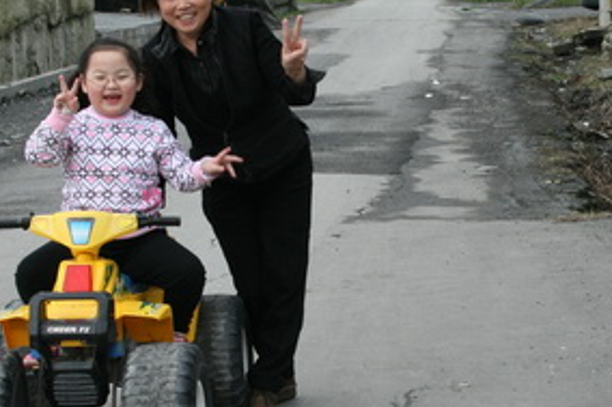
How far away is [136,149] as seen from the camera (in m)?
5.83

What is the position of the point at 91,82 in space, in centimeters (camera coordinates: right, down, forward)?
(-75, -42, 586)

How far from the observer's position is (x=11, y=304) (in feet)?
19.2

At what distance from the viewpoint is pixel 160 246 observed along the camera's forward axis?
5.78 m

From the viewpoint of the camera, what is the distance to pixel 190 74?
6.11 m

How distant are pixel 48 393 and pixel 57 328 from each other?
10.1 inches

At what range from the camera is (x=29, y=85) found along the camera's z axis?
23.4 m

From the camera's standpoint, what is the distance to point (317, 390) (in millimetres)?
6830

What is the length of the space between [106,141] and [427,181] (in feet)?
26.0

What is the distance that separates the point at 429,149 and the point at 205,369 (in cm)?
1019

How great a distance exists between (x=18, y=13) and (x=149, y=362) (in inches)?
747

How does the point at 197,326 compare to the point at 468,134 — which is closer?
the point at 197,326

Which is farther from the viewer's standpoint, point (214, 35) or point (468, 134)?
point (468, 134)

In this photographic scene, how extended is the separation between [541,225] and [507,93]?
10.1 metres

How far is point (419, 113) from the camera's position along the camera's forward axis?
19279 mm

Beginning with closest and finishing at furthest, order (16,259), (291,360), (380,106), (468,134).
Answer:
(291,360)
(16,259)
(468,134)
(380,106)

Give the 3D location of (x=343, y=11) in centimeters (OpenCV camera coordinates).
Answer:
(101, -514, 4487)

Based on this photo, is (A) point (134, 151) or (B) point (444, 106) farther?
(B) point (444, 106)

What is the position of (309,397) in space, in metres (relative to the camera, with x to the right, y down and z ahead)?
(0.01, 0.78, 6.74)

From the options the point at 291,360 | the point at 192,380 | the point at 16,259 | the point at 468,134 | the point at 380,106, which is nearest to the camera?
the point at 192,380

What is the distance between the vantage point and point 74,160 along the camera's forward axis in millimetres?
5826

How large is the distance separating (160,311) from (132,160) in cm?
56

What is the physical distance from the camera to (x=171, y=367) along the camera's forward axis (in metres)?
5.38
